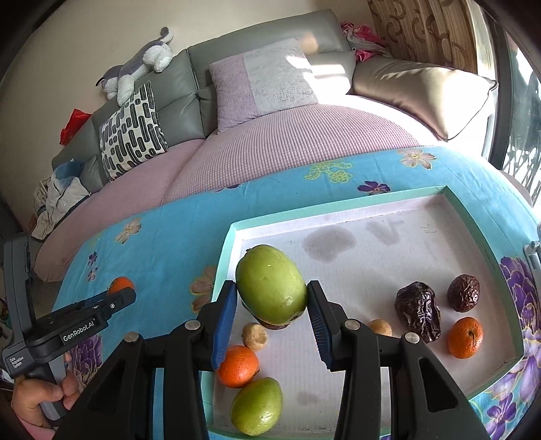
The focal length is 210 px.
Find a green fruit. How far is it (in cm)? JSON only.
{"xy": [271, 286], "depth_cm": 10.7}
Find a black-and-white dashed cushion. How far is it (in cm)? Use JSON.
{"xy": [132, 138], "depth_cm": 70.8}
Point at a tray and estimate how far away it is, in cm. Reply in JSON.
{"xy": [365, 248], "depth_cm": 21.1}
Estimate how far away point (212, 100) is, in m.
0.77
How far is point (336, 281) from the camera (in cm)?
19.7
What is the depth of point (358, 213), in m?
0.24
